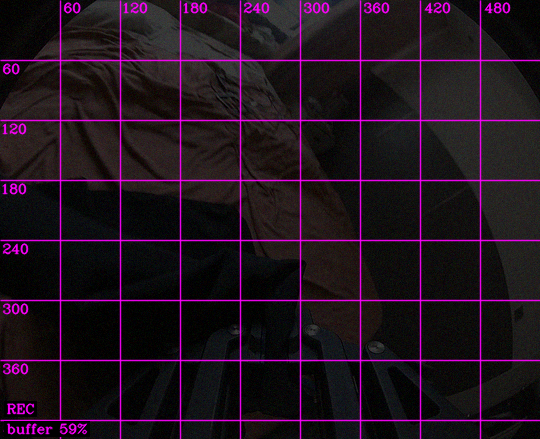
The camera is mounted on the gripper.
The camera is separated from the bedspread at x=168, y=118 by 32.1 centimeters.
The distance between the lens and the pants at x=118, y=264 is 7.9 centimeters.
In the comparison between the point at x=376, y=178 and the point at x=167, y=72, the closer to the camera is the point at x=167, y=72.
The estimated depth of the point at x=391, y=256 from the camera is 123.4 centimeters.
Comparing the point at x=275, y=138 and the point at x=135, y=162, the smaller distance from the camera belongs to the point at x=135, y=162.
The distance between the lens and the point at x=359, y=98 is 138.5 centimeters.
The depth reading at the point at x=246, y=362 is 6.7 centimeters.
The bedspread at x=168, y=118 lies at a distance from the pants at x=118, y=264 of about 36.2 centimeters.
